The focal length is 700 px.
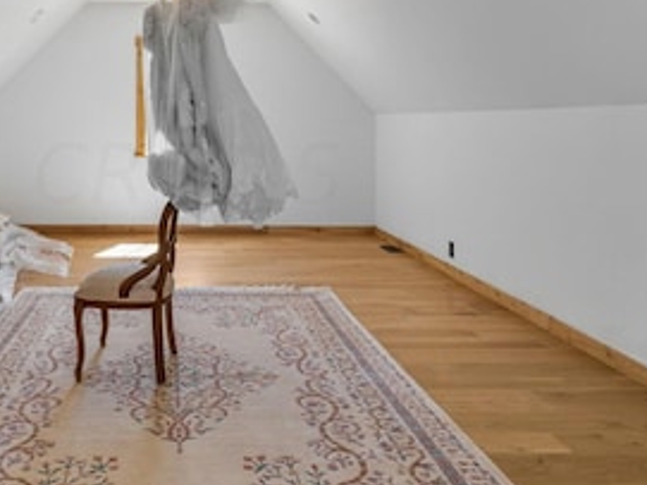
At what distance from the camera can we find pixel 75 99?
6744 mm

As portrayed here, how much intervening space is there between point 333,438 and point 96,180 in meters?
5.02

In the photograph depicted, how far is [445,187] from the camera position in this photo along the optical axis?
567 centimetres

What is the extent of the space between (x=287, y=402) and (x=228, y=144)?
1.08 meters

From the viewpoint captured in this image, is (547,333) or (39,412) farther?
(547,333)

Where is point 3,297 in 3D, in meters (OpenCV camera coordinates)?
(-1.93, 0.34, 3.96)

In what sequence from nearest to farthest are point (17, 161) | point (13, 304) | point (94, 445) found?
point (94, 445)
point (13, 304)
point (17, 161)

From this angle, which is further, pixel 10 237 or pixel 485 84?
pixel 10 237

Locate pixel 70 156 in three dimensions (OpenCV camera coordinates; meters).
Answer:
(-2.61, -0.88, 6.79)

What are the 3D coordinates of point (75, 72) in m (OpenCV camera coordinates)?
(-2.55, -1.74, 6.69)

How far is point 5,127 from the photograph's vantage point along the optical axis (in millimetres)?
6643

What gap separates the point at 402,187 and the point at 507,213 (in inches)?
80.7

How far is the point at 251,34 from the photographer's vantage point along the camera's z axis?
702 cm

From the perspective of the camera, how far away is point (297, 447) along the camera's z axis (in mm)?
2544

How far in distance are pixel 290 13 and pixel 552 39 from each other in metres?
3.70

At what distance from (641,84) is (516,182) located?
1356mm

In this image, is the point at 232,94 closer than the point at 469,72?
Yes

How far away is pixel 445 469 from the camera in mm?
2475

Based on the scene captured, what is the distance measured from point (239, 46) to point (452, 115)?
2.57m

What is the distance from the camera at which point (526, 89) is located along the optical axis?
13.4 ft

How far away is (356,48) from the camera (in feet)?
19.1

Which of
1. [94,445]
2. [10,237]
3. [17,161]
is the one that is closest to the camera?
[94,445]

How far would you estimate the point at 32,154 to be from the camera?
6.72 meters
